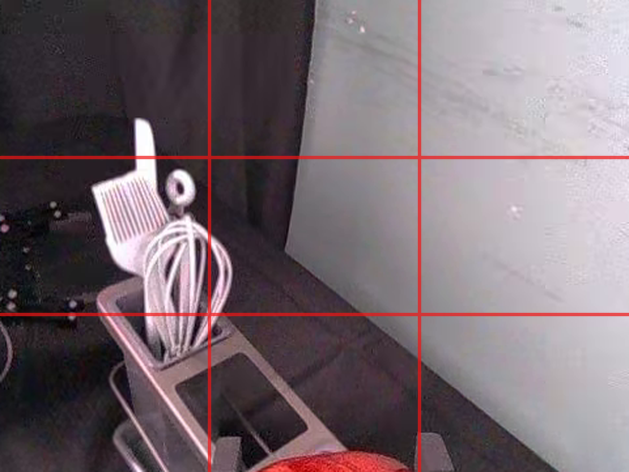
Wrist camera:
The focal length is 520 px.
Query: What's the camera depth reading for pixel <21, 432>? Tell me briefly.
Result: Looks like 39.4 cm.
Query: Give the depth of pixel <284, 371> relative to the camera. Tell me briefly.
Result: 48.9 cm or so.
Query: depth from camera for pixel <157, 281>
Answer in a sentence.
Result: It's about 27.5 cm away.
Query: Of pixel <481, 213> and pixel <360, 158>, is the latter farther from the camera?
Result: Yes
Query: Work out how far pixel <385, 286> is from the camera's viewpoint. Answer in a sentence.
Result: It's roughly 95.4 cm from the lens.
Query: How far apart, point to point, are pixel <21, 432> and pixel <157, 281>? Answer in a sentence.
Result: It's about 23.3 cm.
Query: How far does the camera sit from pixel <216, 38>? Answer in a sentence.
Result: The camera is 83.6 cm from pixel <216, 38>.
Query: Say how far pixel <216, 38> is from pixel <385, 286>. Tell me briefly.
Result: Roughly 51.5 cm in a straight line.
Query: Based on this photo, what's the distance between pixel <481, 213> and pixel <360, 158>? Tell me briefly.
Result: Close to 23.3 cm.
